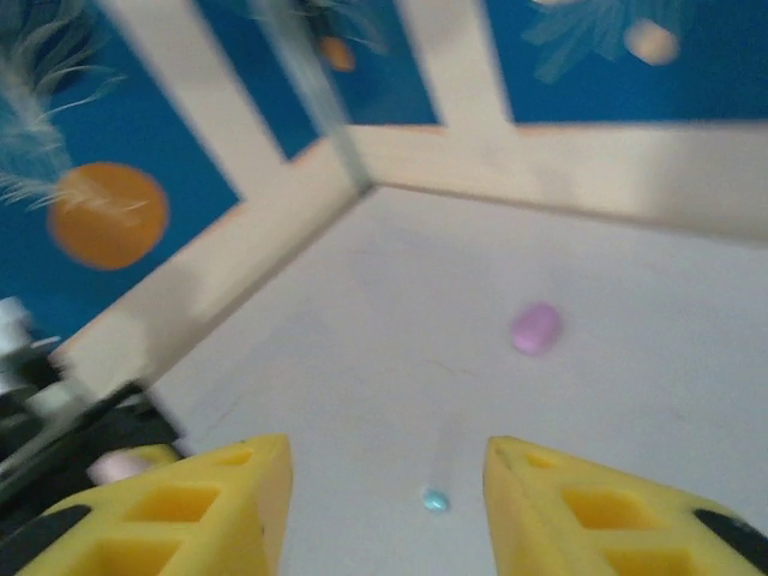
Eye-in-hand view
**Would a finger opening of 0.028 metres be too small for the purple oval case at (535,327)?**
yes

**Which way does the tiny light blue earbud have to go in the picture to reach the purple oval case at (535,327)? Up or down?**
up

